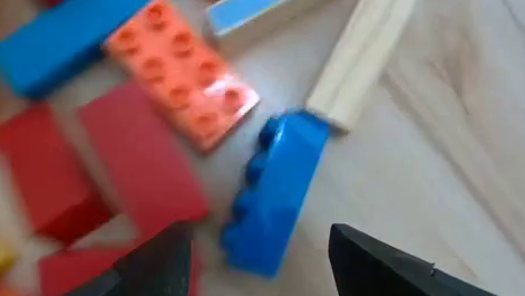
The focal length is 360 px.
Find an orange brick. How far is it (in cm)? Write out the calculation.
Location: (204, 95)
Edges: (130, 20), (232, 126)
Size in pixels = √((232 − 130)² + (126 − 20)²) = 147 px
Actual size ≈ 6.3 cm
Depth = focal length × actual size / size in pixels = 360 × 6.3 / 147 = 15.4 cm
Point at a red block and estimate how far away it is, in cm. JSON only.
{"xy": [62, 202], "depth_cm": 14.5}
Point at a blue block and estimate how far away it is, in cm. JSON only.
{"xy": [45, 54], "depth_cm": 15.5}
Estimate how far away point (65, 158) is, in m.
0.15
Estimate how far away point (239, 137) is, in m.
0.17
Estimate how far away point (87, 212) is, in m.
0.15
